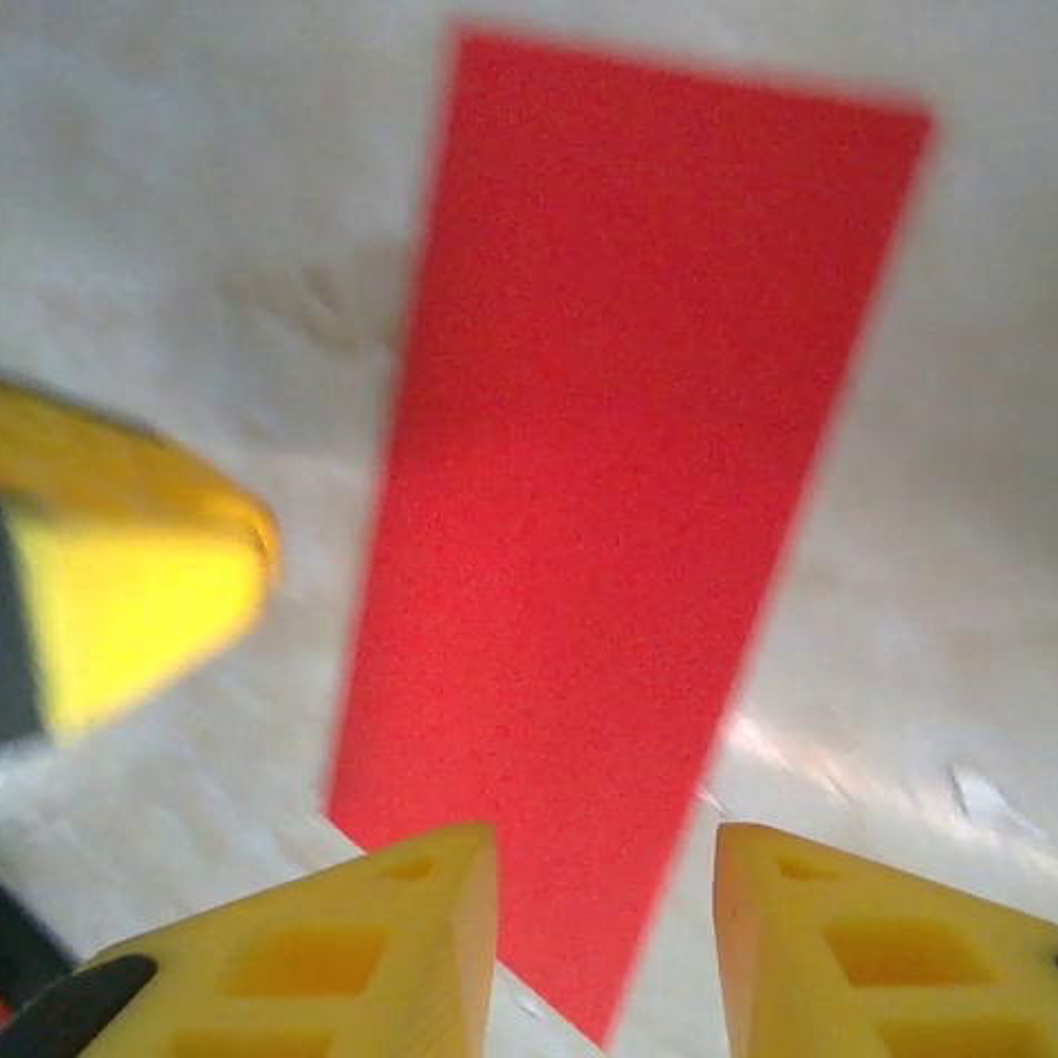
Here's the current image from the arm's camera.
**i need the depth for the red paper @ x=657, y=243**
About 6.0 in

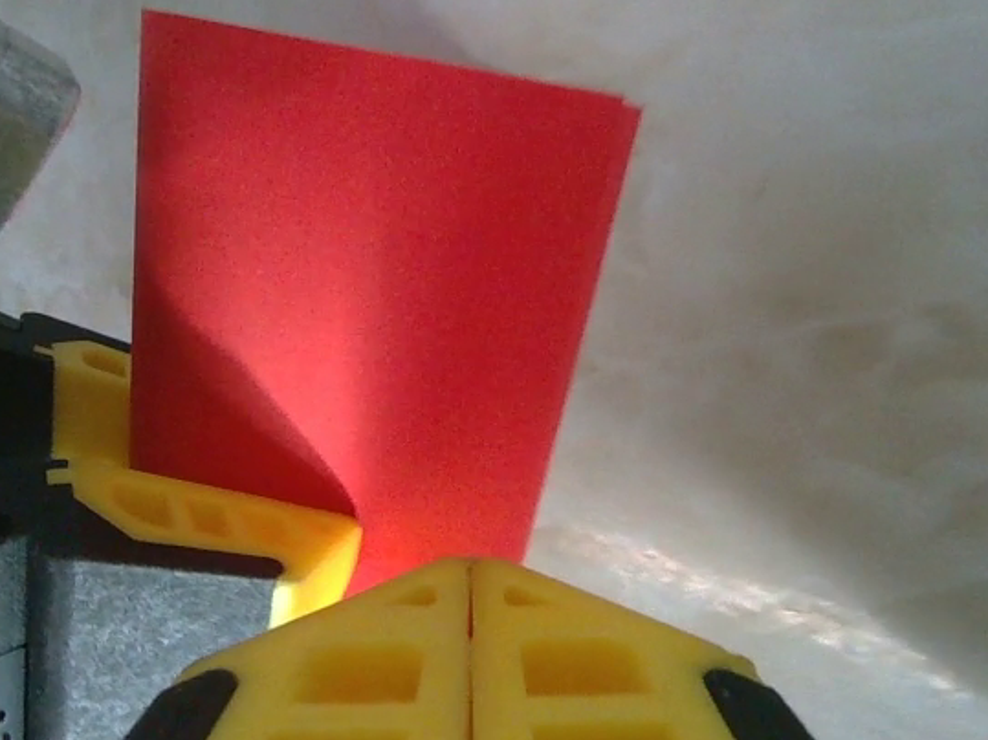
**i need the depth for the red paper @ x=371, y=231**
About 4.7 in

